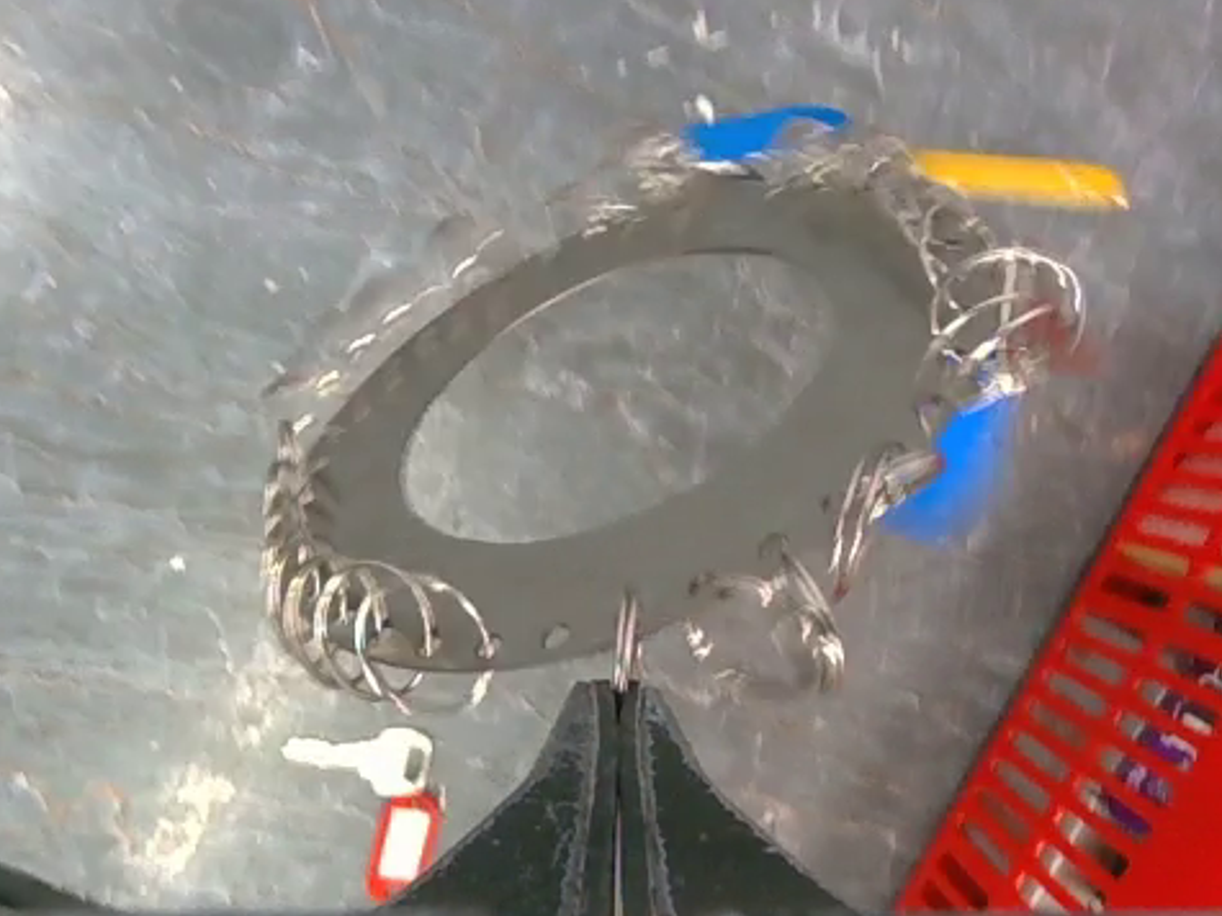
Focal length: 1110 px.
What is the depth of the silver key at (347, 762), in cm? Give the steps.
Physical size ≈ 4.7 cm
Endpoints: (297, 762), (428, 762)
Apparent size = 428 − 297 = 131 px
Depth = focal length × physical size / apparent size = 1110 × 4.7 / 131 = 39.8 cm
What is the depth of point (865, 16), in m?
0.383
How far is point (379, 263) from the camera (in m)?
0.361
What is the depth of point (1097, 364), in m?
0.451
